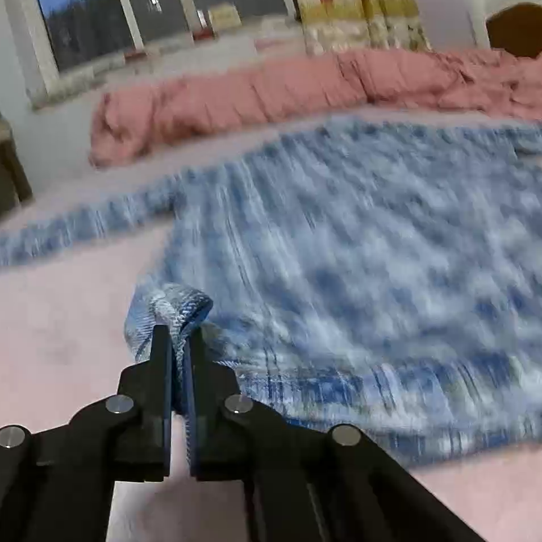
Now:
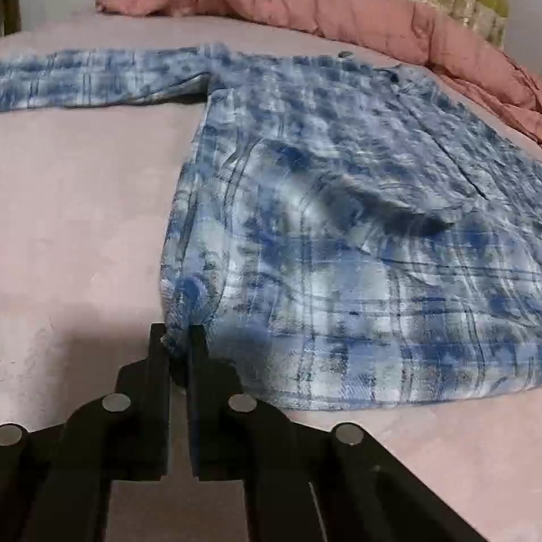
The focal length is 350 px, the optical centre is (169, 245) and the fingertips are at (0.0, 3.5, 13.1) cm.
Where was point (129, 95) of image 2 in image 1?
[128, 228]
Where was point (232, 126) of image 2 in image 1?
[192, 231]
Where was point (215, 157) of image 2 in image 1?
[182, 257]
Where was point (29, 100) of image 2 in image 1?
[65, 247]
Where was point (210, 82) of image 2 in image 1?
[174, 200]
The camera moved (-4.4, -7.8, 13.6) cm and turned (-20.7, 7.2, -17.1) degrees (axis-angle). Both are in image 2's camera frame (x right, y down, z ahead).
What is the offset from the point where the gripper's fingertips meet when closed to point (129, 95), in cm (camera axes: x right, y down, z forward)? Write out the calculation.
In image 1: (128, 228)
Lens distortion: too large to triangulate
Depth: about 29.4 cm
Right of the camera: about -3.7 cm
Down from the camera: about -13.6 cm
Offset = (right, down, depth) - fingertips = (-3.7, -13.6, 29.4) - (0.0, 3.5, 13.1) = (-3.7, -17.1, 16.3) cm
Would closing now pinch that exact spot? no
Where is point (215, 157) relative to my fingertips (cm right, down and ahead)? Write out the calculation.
In image 1: (182, 257)
Lens distortion: small
Without the rotation = (182, 257) rotated by (20.7, -7.2, 17.1) degrees = (153, 125)
Shift in x = 153 - 215 = -62 px
Pixels from centre = 153 - 169 = -16 px
Depth = (focal length * move right - pixels from centre * move ahead) / shift = (350 * (-4.4) - (-16) * 13.6) / (-62) = (-1540 - (-217.6)) / (-62) = -1322.4 / (-62) = 21.3 cm
Right of the camera = (x - centre x) * depth / focal length = (215 - 169) * 21.3 / 350 = 2.8 cm
Down from the camera = (y - centre y) * depth / focal length = (157 - 245) * 21.3 / 350 = -5.4 cm
Offset = (right, down, depth) - fingertips = (2.8, -5.4, 21.3) - (0.0, 3.5, 13.1) = (2.8, -8.9, 8.2) cm
Would closing now pinch that exact spot? no
